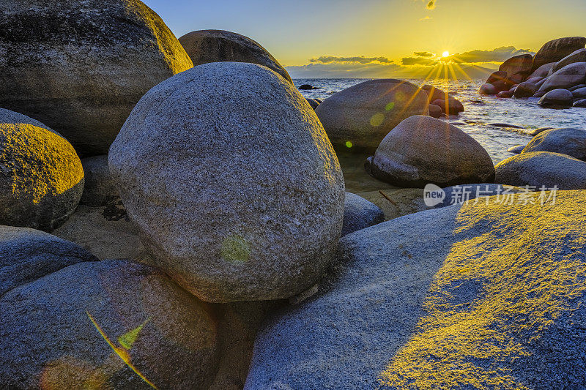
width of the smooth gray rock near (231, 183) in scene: 1200mm.
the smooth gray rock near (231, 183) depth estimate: 1698mm.
